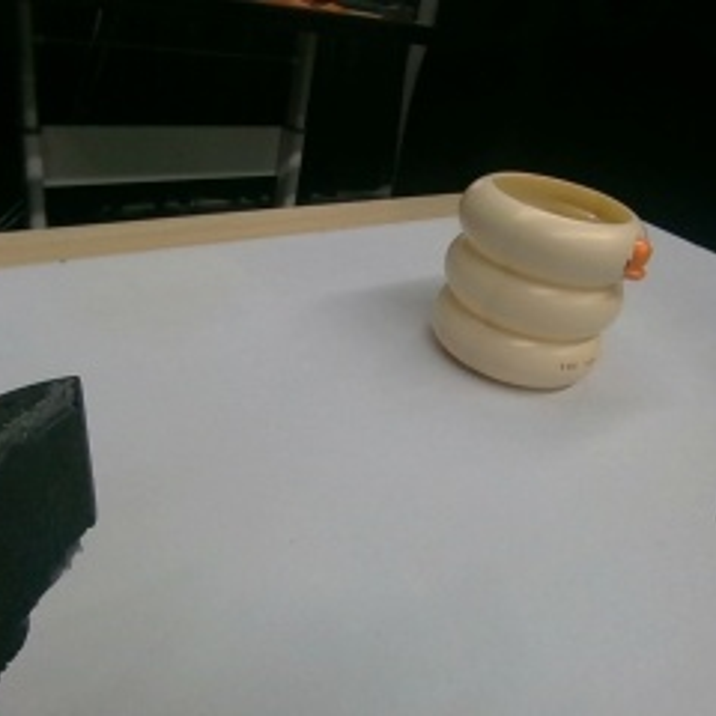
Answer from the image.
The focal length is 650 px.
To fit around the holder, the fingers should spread 3.8 inches.
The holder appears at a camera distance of 13.1 inches.
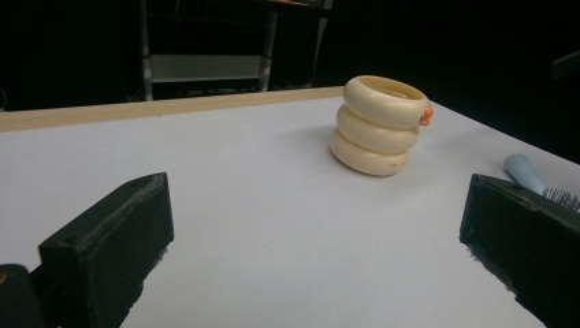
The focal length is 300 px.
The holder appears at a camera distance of 13.0 inches.
